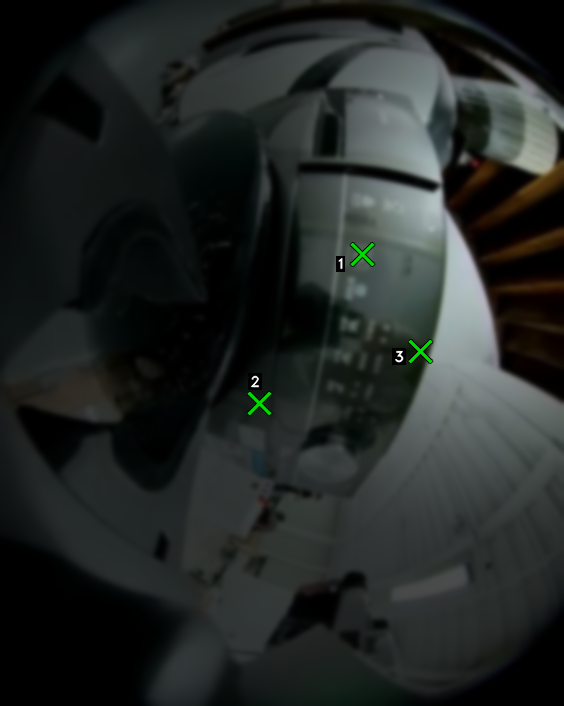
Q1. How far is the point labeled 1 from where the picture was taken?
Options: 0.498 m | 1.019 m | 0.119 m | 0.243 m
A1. 0.119 m

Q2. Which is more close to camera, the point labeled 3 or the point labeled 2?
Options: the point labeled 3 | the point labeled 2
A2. the point labeled 3

